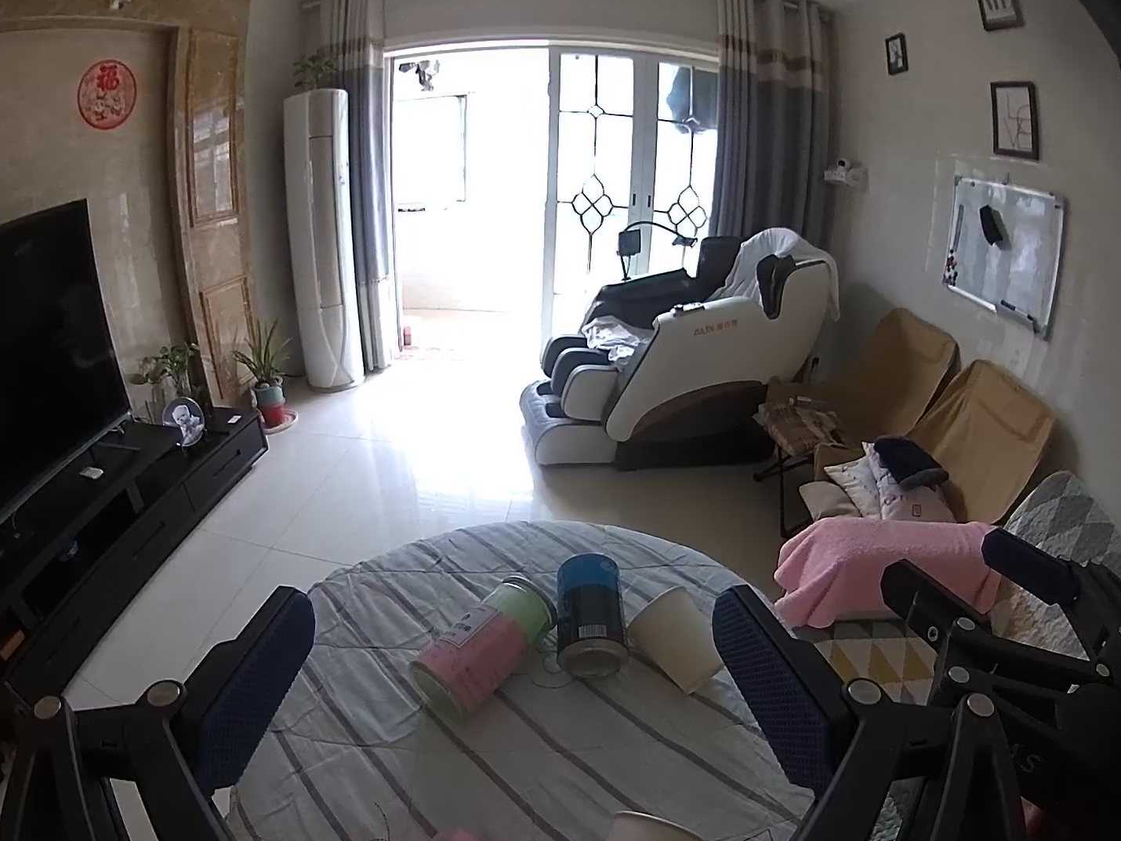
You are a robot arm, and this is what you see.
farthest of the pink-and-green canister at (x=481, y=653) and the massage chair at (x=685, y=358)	The massage chair.
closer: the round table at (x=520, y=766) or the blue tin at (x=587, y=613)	The round table.
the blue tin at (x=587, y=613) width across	6.2 cm.
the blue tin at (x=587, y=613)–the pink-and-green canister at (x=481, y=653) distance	10.3 cm.
